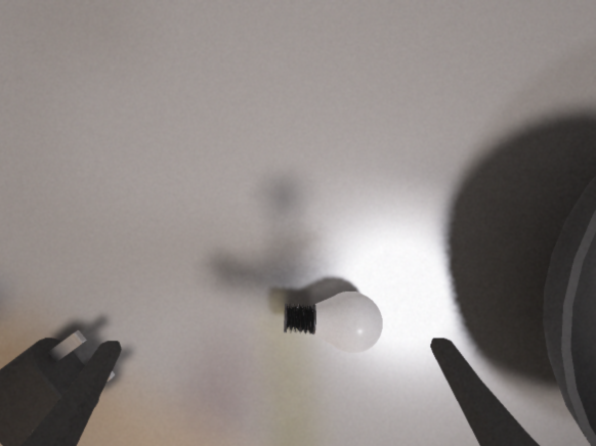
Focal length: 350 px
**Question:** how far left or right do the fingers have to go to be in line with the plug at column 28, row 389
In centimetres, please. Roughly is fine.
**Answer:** Left: 11 centimetres

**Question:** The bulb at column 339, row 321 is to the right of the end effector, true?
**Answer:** Yep

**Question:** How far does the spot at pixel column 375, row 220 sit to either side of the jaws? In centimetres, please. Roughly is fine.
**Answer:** Right: 5 centimetres

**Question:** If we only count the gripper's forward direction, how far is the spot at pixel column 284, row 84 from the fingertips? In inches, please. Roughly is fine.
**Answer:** Roughly 4 inches

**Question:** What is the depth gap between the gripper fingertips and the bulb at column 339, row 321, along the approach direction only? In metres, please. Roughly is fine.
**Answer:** Roughly 0.04 metres

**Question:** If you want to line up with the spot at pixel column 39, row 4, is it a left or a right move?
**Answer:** Left

